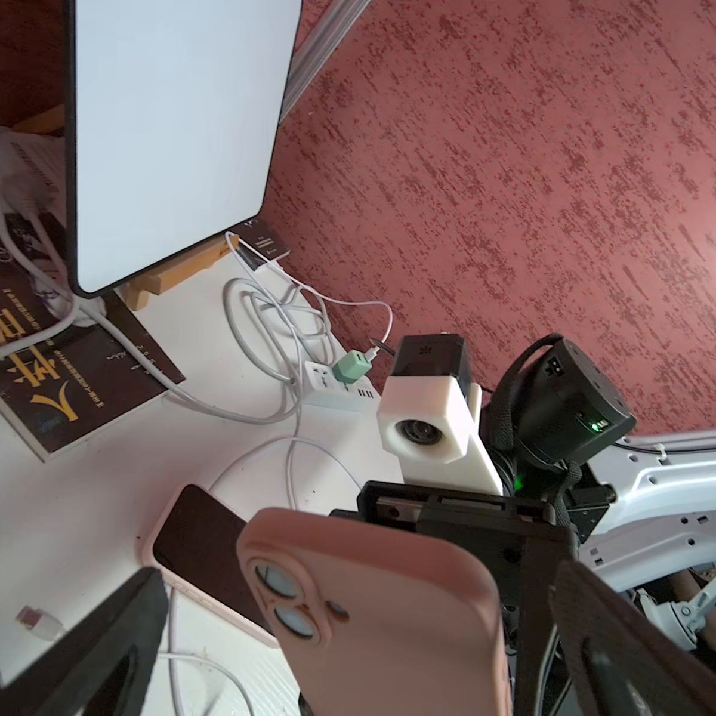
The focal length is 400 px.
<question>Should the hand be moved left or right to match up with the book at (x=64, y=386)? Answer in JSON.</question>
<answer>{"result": "left"}</answer>
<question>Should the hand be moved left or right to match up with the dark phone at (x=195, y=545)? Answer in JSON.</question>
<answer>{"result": "left"}</answer>
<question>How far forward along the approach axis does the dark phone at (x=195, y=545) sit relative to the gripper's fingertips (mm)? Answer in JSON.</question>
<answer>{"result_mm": 166}</answer>
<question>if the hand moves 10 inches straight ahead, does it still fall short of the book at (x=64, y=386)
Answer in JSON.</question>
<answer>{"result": false}</answer>
